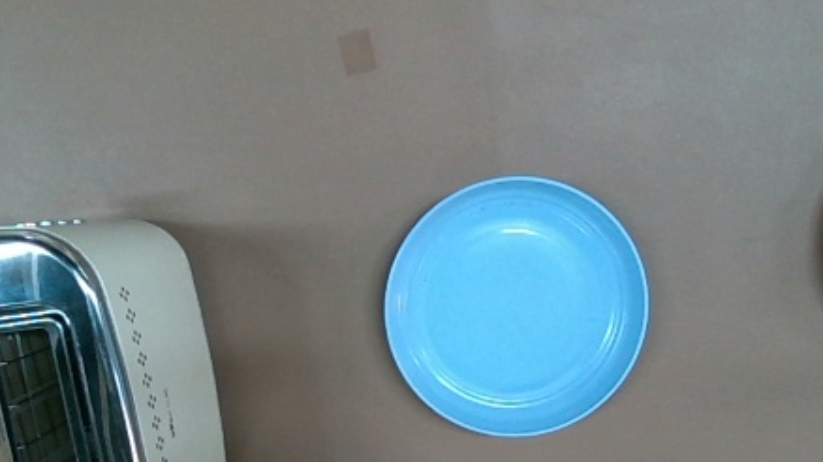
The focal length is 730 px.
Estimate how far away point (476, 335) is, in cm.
56.9
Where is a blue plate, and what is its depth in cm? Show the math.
Pixel: (515, 299)
Opposite edges: (386, 306), (647, 306)
Size in pixels = 647 - 386 = 261 px
Real size: about 19.9 cm
Depth = focal length * real size / size in pixels = 730 * 19.9 / 261 = 55.7 cm
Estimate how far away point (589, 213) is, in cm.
54.4
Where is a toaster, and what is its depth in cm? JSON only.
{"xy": [77, 308], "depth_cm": 39.1}
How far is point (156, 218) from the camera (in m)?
0.563
